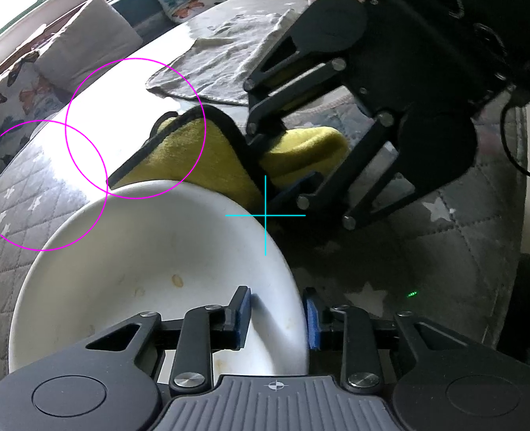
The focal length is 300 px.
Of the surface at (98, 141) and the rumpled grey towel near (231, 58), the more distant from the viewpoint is the rumpled grey towel near (231, 58).
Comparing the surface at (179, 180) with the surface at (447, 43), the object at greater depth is the surface at (179, 180).
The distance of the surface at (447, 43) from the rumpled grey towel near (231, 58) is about 352 mm.
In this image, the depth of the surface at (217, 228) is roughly 174 mm.
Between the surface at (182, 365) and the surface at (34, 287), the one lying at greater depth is the surface at (34, 287).
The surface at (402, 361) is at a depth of 74 mm.
